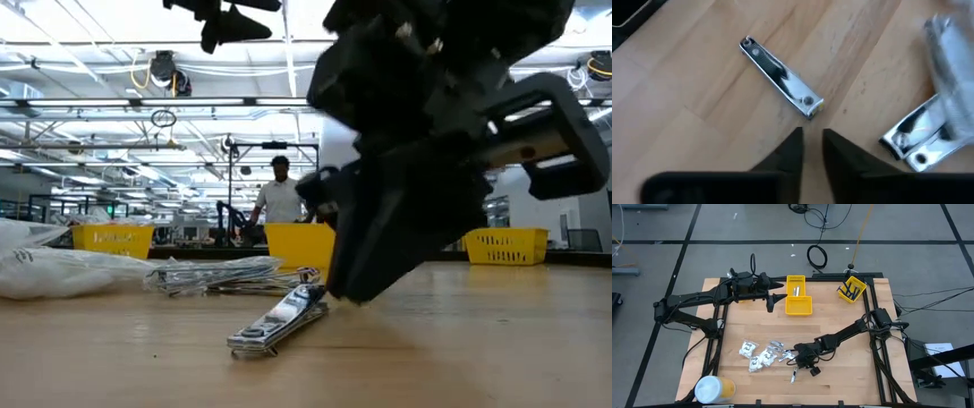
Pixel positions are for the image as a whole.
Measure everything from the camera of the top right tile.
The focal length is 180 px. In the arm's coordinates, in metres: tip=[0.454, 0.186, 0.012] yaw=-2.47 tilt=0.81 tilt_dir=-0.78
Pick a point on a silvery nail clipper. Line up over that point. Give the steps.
Silvery nail clipper: at (780, 76)
Spot straight below the gripper: (811, 135)
Offset right in the picture ≈ -0.019 m
Offset up in the picture ≈ 0.038 m
Picture right, in the arm's axes = (cos(yaw), sin(yaw)) = (cos(-2.47), sin(-2.47)) = (-0.783, -0.622)
Picture up, in the arm's axes = (-sin(yaw), cos(yaw)) = (0.622, -0.783)
Move = offset right × picture right + offset up × picture up = -0.019 × (-0.783, -0.622) + 0.038 × (0.622, -0.783) = (0.039, -0.018) m
New position = tip + move = (0.454, 0.186) + (0.039, -0.018) = (0.493, 0.168) m
Length of the move = √(0.039² + (-0.018)²) = 0.043 m
Lined up to begin with (within 0.02 m)? 0.043 ≥ 0.02, so no
